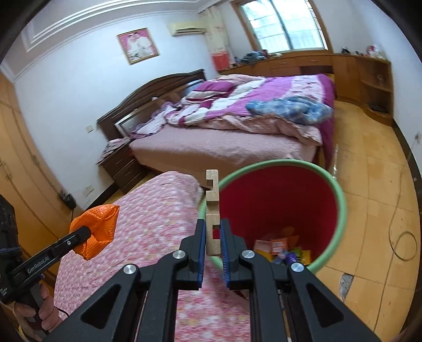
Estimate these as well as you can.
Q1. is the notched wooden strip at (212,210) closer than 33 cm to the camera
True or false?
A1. true

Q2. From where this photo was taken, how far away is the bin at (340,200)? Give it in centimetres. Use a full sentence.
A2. From the lens, the bin at (340,200) is about 18.3 cm away.

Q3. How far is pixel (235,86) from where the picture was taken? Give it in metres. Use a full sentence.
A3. Relative to the camera, pixel (235,86) sits at a depth of 1.485 m.

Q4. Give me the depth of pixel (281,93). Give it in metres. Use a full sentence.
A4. Pixel (281,93) is at a depth of 0.986 m.

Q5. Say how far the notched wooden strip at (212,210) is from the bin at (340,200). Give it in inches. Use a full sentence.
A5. The distance separating the notched wooden strip at (212,210) and the bin at (340,200) is roughly 7.7 in.

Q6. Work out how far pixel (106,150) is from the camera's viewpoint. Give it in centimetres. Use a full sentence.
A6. From the viewpoint of this photo, pixel (106,150) is 170.1 cm away.

